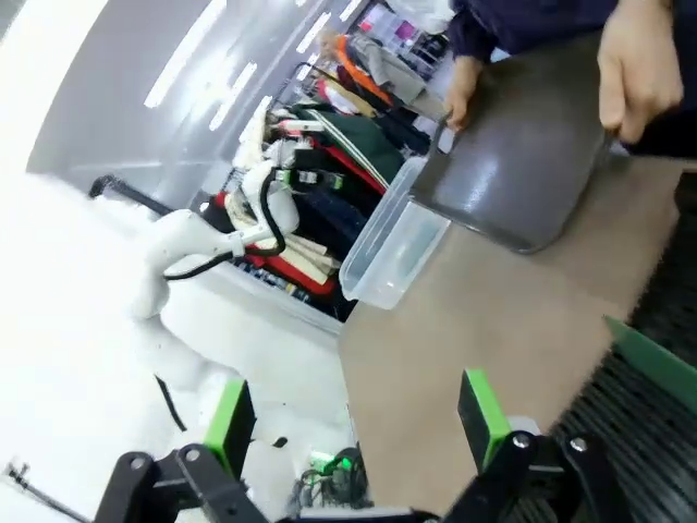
Please report the distance between the lens and point (x=157, y=84). (in m) 2.64 metres
Please report the distance between the lens and point (x=61, y=109). (in m) 1.61 metres
Please report the distance between the lens and point (x=342, y=254). (in m) 2.09 metres
Please report the distance between the lens and point (x=459, y=36). (in m) 0.59 metres
